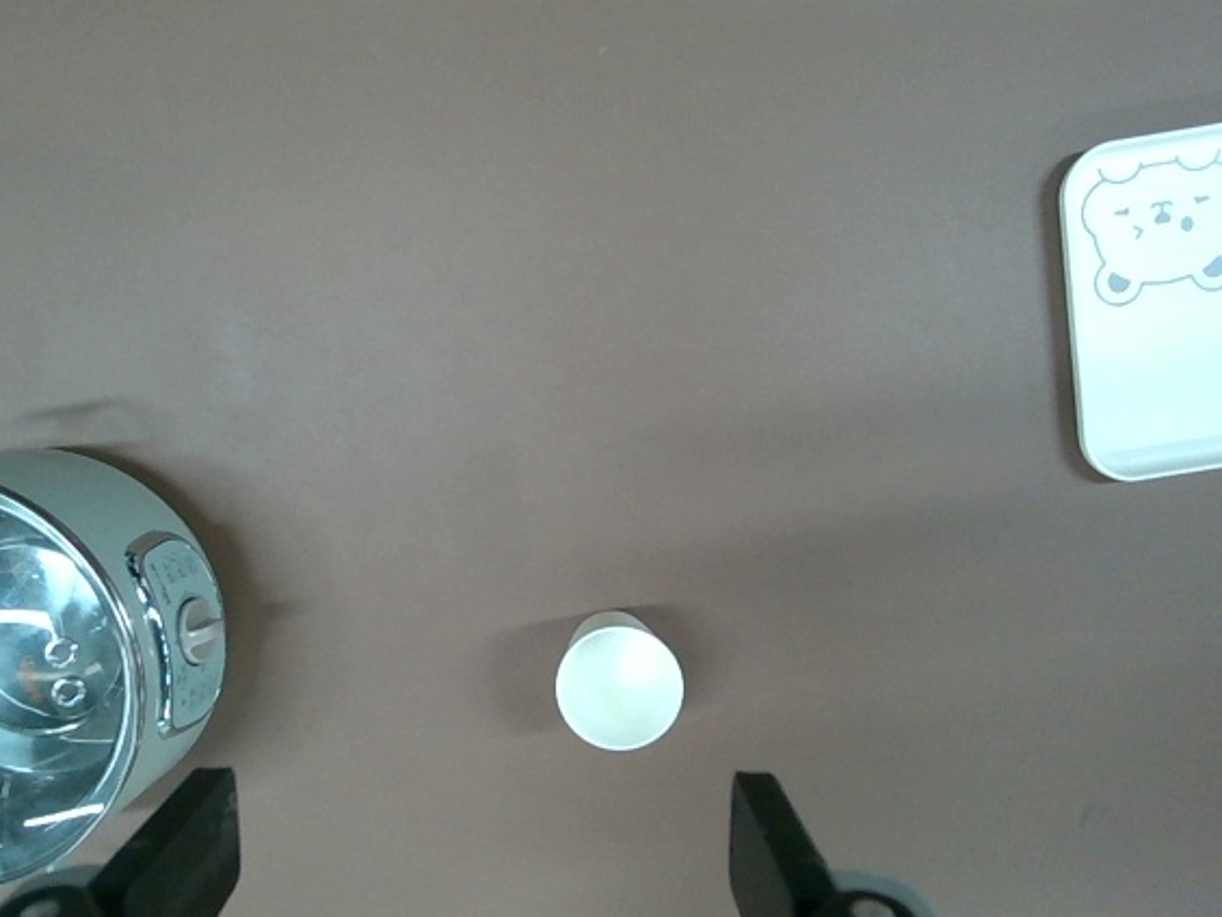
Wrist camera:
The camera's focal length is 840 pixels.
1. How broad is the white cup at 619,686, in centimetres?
7.7 cm wide.
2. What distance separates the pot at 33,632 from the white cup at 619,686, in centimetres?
Estimated: 36.4 cm.
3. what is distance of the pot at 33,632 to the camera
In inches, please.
20.4 in, roughly.
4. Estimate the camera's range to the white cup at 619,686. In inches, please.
19.8 in.
